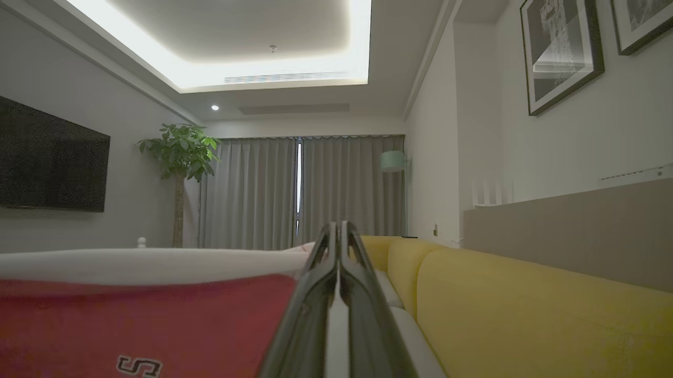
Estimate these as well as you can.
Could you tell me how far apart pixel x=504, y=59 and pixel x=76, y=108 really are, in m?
Estimated: 3.24 m.

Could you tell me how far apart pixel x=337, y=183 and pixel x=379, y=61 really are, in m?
Estimated: 1.59 m.

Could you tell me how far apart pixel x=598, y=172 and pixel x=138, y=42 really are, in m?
Estimated: 3.35 m.

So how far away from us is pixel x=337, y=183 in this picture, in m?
Roughly 3.56 m from the viewpoint.

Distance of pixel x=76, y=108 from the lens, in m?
Estimated at 2.06 m.

